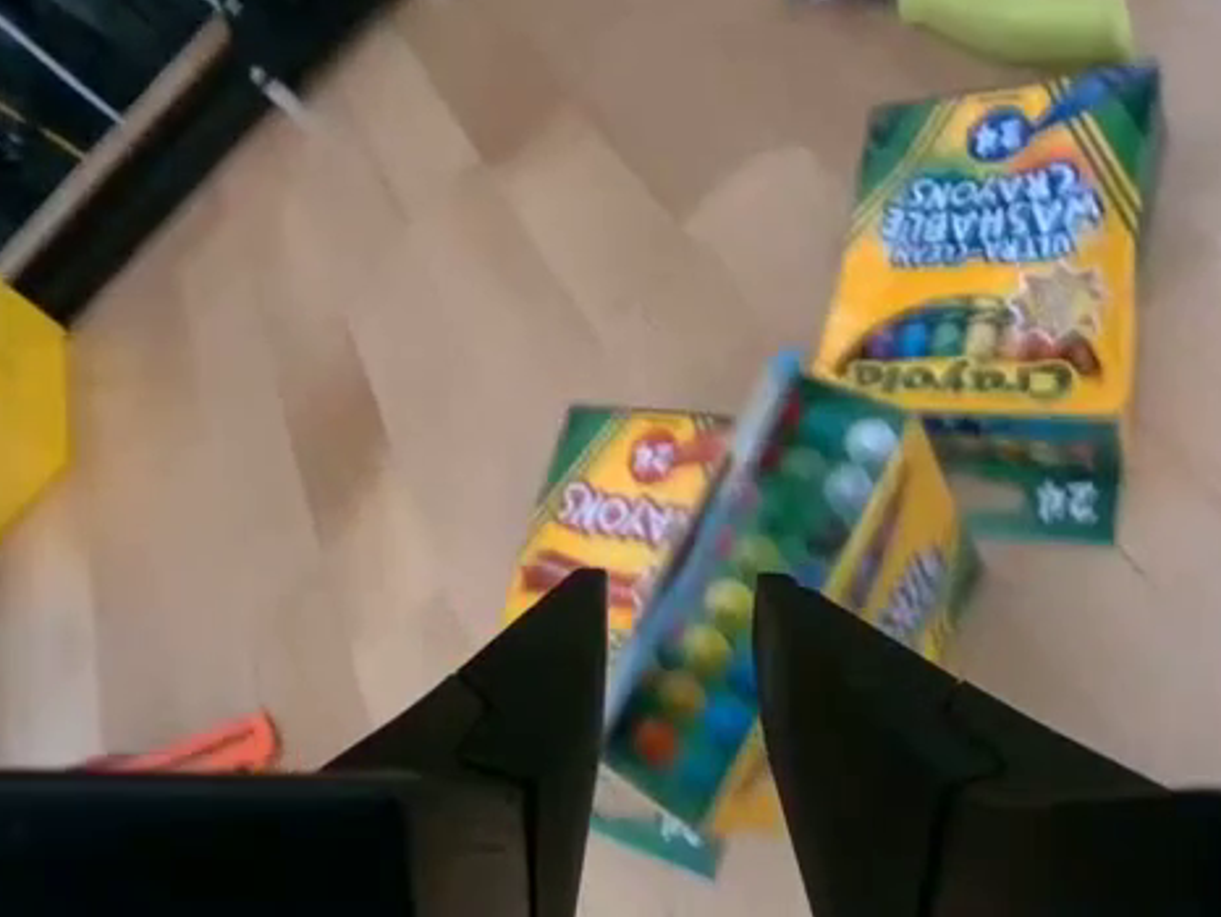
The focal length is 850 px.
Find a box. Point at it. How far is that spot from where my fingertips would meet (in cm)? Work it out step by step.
Where the fingertips would meet: at (676, 607), depth ≈ 11.0 cm
Box: at (983, 315), depth ≈ 20.5 cm
Ahead = object depth - fingertip depth = 20.5 - 11.0 = 9.5 cm
Right of the fingertips ≈ 8.4 cm
Down from the fingertips ≈ -5.4 cm
Straight-line distance = sqrt(ahead^2 + right^2 + down^2) = sqrt(9.5^2 + 8.4^2 + (-5.4)^2) = 13.8 cm
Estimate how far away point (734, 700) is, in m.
0.122
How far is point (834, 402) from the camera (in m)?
0.131
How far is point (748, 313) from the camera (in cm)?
27.3
